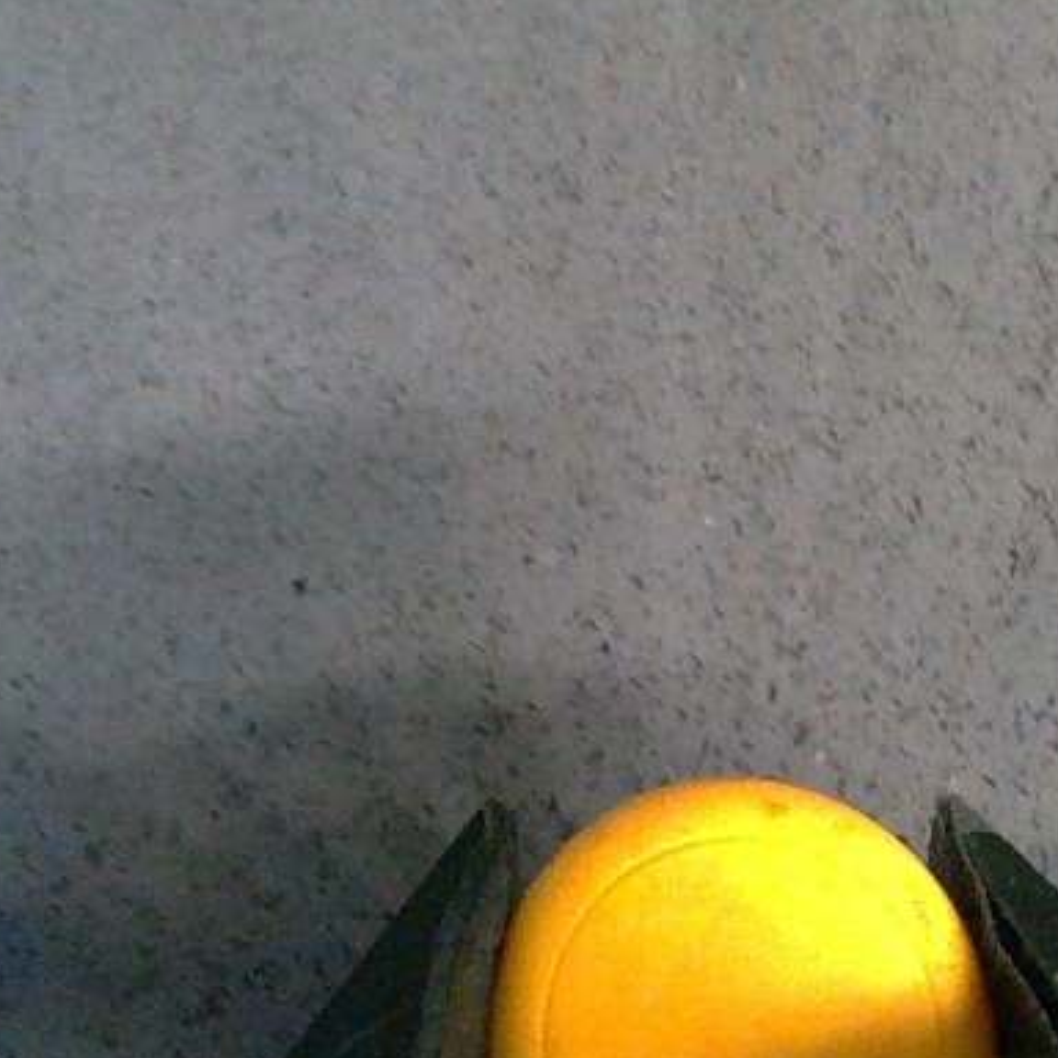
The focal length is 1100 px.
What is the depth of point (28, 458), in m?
0.219
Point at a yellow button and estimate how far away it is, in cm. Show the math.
Position in the image: (742, 1042)
Edges: (494, 1015), (987, 1015)
Size in pixels = 987 - 494 = 493 px
True size ≈ 3.6 cm
Distance = focal length * true size / size in pixels = 1100 * 3.6 / 493 = 8.0 cm
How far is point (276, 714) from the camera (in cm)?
18.7
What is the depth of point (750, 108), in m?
0.263
